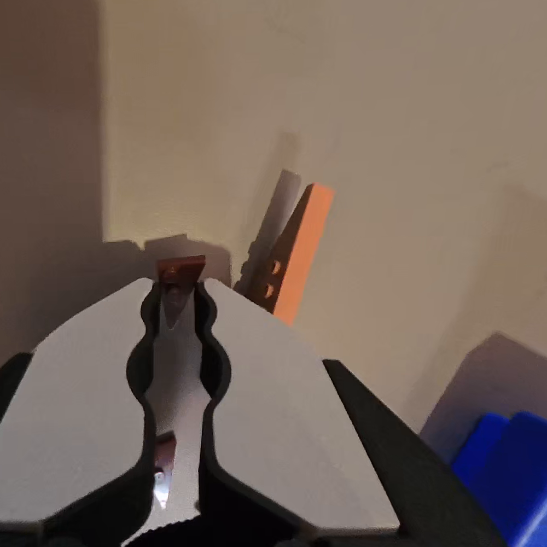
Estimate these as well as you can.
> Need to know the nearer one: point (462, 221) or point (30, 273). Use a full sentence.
Depth-wise, of point (462, 221) and point (30, 273), the nearer is point (30, 273).
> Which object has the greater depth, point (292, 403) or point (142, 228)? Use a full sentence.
Given point (292, 403) and point (142, 228), the farther one from the lens is point (142, 228).
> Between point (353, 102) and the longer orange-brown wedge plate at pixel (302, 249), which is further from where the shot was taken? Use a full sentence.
Out of the longer orange-brown wedge plate at pixel (302, 249) and point (353, 102), the one further from the camera is point (353, 102).
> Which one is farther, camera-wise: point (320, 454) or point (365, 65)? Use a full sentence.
Of point (320, 454) and point (365, 65), the more remote from the camera is point (365, 65).
